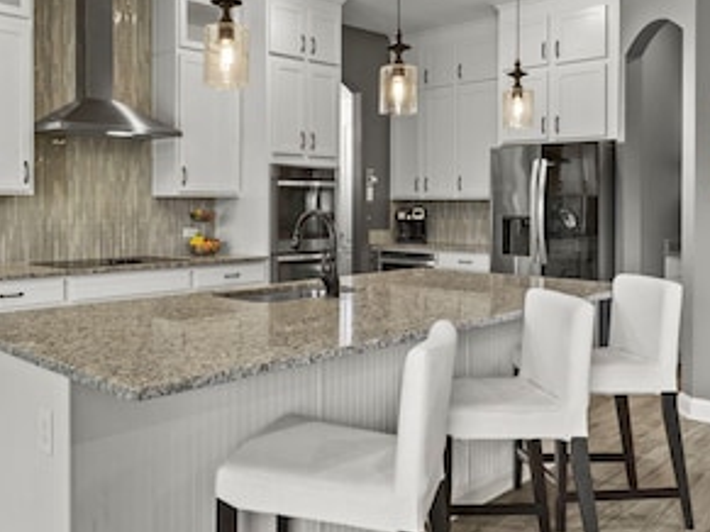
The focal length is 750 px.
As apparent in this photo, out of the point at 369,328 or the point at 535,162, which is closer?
the point at 369,328

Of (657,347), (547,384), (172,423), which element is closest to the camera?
(172,423)

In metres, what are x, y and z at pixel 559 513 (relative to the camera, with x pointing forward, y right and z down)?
(2.92, 0.74, 0.90)

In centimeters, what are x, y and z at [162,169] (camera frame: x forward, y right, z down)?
(500, -134, -67)

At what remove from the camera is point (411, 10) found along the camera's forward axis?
6.10m

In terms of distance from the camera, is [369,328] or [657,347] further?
[657,347]

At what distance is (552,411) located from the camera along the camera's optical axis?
7.81ft

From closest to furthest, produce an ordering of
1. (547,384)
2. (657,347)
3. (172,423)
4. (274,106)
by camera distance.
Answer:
(172,423) < (547,384) < (657,347) < (274,106)

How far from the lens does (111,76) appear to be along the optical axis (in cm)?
459

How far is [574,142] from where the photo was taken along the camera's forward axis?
5.41m

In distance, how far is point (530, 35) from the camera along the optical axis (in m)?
5.68

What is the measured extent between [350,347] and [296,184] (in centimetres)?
353

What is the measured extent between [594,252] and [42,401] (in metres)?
4.26

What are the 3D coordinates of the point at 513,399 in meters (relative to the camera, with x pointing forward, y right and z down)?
(2.46, 0.49, 0.41)

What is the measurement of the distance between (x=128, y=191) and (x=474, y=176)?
2.93 m

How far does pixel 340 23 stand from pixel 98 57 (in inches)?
82.9

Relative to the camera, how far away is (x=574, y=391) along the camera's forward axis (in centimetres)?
237

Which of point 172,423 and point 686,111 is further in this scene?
point 686,111

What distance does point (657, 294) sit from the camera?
3086 millimetres

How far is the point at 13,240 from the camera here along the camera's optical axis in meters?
4.34

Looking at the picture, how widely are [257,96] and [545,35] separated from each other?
218 centimetres

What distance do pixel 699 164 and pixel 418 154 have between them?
8.92 ft

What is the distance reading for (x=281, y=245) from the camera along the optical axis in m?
5.27
